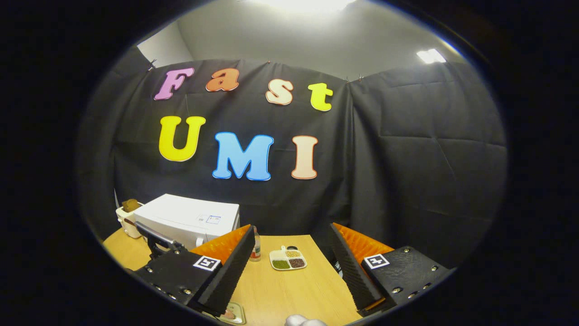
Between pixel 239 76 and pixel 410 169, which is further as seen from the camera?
pixel 239 76

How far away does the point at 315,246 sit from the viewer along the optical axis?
0.639 meters

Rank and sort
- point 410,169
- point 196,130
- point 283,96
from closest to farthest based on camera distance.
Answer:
point 410,169 → point 196,130 → point 283,96

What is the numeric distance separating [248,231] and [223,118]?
2.685 ft

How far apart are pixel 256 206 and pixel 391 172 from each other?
0.782 metres

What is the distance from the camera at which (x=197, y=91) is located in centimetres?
68.4

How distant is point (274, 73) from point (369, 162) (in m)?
0.950

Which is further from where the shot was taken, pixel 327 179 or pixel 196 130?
pixel 327 179

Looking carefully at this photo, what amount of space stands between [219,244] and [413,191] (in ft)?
2.500

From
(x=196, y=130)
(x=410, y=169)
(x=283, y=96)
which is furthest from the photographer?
(x=283, y=96)

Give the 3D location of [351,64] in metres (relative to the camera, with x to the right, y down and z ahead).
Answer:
(0.614, -1.160, 1.001)

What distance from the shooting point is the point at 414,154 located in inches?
20.20

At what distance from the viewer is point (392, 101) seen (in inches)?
25.34

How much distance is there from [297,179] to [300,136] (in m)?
0.297

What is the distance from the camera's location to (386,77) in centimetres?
68.5

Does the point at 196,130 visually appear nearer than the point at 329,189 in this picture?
Yes

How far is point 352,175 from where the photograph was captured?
83.9 centimetres

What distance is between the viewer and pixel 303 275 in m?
0.422

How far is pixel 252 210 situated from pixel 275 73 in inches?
42.03

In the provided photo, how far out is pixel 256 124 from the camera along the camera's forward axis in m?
0.809

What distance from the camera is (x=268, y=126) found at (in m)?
0.829

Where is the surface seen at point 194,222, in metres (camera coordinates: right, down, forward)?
(-0.319, 0.213, 0.369)

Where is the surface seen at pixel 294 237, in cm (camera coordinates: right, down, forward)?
(2.4, 45.7, 72.5)
